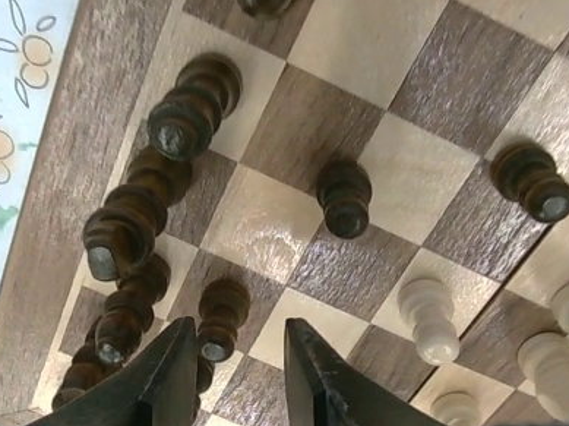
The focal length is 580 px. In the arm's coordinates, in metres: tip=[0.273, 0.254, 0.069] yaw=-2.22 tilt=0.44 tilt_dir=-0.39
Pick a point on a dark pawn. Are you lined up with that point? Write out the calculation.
Dark pawn: pixel (343, 189)
Where the gripper would land: (250, 275)
Gap right in the picture ≈ 0.026 m
Gap up in the picture ≈ 0.035 m
Picture right, in the arm's axes = (cos(yaw), sin(yaw)) = (cos(-2.22), sin(-2.22)) = (-0.605, -0.797)
Picture up, in the arm's axes = (-sin(yaw), cos(yaw)) = (0.797, -0.605)
Move = gap right × picture right + gap up × picture up = 0.026 × (-0.605, -0.797) + 0.035 × (0.797, -0.605) = (0.012, -0.042) m
New position = tip + move = (0.273, 0.254) + (0.012, -0.042) = (0.285, 0.212) m
Distance to move = √(0.012² + (-0.042)²) = 0.044 m
Lined up (within 0.02 m)? 0.044 ≥ 0.02, so no
